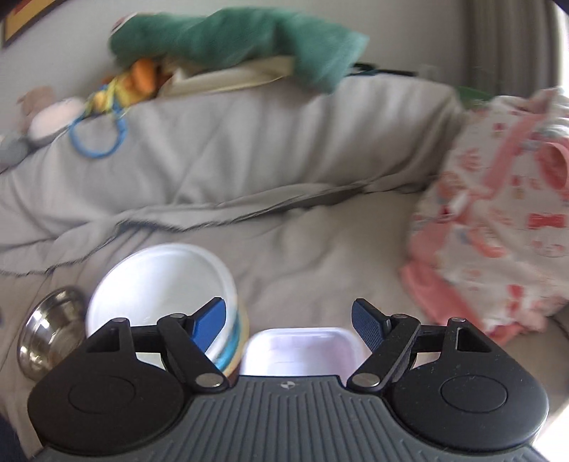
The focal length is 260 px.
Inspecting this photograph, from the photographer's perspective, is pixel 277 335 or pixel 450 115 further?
pixel 450 115

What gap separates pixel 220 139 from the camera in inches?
20.26

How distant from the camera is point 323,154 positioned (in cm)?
55.2

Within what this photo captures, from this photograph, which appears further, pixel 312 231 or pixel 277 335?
pixel 312 231

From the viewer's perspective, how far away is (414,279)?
1.154ft

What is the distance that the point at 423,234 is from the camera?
0.380 m

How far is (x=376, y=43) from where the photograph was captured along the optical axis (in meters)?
0.624

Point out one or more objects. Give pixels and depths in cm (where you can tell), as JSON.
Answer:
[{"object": "green towel", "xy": [242, 38], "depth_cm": 36.6}, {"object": "sofa backrest", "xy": [248, 141], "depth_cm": 52.7}, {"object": "pink patterned cloth", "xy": [498, 220], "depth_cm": 30.5}, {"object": "blue ring", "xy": [97, 139]}, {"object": "white square dish", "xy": [302, 349], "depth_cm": 28.3}]

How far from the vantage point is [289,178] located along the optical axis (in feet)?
1.901

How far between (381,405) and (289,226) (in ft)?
1.402

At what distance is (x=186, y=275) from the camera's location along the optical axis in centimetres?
26.4

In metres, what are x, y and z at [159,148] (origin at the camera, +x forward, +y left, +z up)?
(0.500, 0.277, 0.197)

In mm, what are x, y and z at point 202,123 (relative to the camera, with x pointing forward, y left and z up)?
(494, 178, 243)

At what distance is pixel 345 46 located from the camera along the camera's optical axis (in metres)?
0.392

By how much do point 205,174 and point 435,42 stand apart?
2.861ft

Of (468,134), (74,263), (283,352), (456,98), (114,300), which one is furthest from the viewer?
(456,98)

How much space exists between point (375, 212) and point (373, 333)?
1.467 ft

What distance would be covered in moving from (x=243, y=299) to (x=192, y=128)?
14.63 inches
